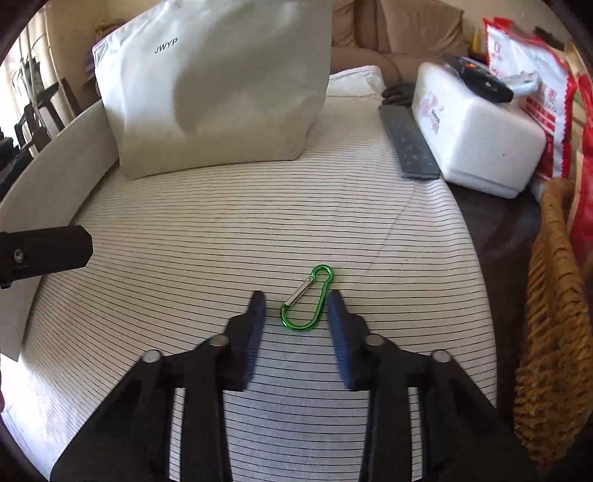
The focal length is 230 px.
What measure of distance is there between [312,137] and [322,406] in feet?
0.82

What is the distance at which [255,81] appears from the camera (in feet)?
0.56

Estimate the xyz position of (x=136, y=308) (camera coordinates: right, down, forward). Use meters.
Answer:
(-0.115, 0.050, 0.132)

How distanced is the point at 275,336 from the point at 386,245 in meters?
0.09

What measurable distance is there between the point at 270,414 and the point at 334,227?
0.13m

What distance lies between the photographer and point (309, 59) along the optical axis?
0.17 m

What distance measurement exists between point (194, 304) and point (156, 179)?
175 millimetres

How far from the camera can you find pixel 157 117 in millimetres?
172

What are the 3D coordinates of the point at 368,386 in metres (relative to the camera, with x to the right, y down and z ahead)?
(0.025, 0.050, 0.063)

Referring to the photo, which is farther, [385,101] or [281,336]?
[385,101]

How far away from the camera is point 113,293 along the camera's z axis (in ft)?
0.46

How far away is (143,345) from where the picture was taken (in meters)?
0.12

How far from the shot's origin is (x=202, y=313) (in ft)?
0.42

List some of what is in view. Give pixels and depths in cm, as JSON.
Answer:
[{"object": "white box", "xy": [471, 137], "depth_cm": 13.4}, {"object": "JWYP bag", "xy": [215, 85], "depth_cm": 16.3}, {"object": "striped cloth", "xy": [237, 230], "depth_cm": 16.8}, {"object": "green carabiner", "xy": [307, 297], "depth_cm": 13.2}]

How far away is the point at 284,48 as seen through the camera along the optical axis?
0.15 m

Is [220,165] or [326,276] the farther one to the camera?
[220,165]

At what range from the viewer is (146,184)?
0.731 feet
